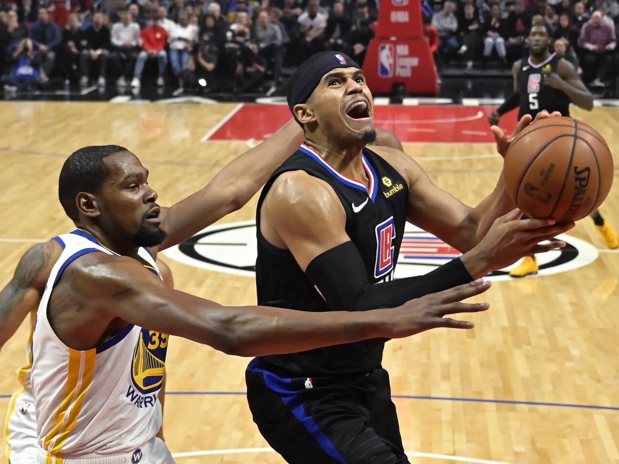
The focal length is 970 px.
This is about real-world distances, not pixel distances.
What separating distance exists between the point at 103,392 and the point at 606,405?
12.2 ft

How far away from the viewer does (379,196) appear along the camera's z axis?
3.83 metres

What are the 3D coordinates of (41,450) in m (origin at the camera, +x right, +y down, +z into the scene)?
(-0.95, 0.78, 3.47)

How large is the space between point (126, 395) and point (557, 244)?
5.16 feet

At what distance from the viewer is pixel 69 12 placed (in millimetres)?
21804

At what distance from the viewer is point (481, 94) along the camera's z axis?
18.5 metres

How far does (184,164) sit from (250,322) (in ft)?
33.3

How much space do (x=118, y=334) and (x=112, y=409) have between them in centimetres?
30

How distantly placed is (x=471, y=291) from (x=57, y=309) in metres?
1.34

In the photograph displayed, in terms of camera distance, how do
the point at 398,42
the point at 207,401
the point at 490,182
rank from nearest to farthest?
the point at 207,401, the point at 490,182, the point at 398,42

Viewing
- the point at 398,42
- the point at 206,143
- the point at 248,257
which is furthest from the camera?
the point at 398,42

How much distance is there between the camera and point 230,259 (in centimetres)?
900

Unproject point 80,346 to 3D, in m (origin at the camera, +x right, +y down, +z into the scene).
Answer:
(-0.75, 0.38, 3.19)

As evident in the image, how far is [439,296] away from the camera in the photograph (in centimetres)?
276

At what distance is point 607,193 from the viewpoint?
349cm

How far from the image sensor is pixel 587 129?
371cm

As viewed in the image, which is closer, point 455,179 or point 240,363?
point 240,363

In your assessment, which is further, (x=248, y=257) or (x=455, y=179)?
(x=455, y=179)

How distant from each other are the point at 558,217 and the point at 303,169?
38.6 inches

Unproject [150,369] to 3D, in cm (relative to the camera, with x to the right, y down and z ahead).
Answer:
(-57, 49, 351)

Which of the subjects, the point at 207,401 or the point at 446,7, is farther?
the point at 446,7

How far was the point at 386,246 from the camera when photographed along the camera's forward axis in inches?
149

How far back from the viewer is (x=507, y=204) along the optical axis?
12.8 ft
